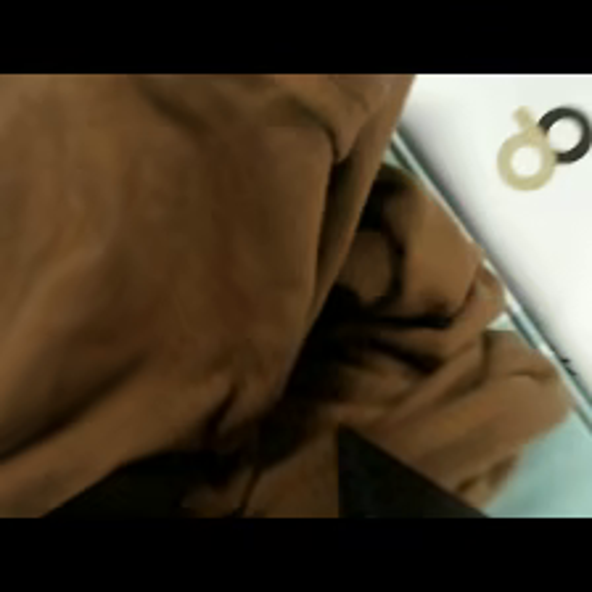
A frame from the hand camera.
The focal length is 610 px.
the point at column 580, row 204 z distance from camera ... 236 mm
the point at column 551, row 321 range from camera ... 243 mm
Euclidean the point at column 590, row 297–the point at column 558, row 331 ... 17 mm
